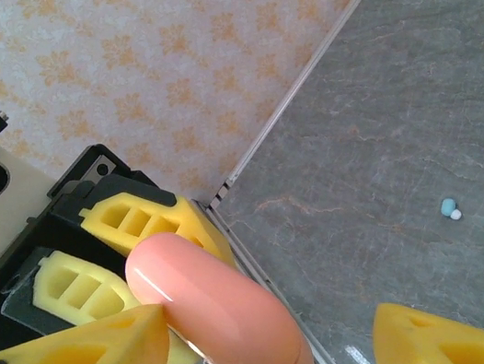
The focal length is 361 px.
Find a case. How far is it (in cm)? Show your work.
Position in the image: (217, 312)
Edge pixels: (193, 347), (253, 281)
Apparent size = √((253 − 193)² + (347 − 281)²) = 89 px
Real size ≈ 2.3 cm
Distance = focal length × real size / apparent size = 361 × 2.3 / 89 = 9.3 cm
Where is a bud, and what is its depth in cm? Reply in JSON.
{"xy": [448, 208], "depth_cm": 42.7}
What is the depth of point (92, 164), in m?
0.178
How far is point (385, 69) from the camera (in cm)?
57.6
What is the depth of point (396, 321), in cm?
7.9
